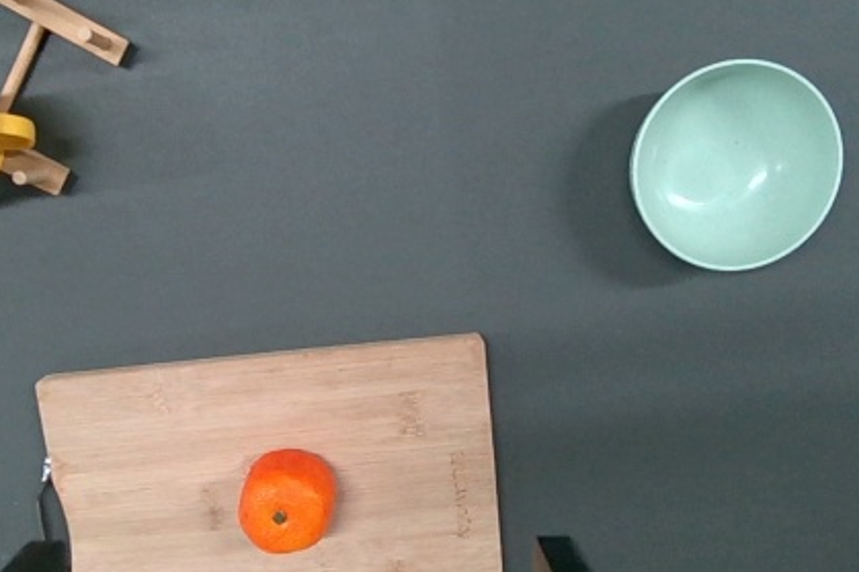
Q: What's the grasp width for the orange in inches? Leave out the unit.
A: 2.6
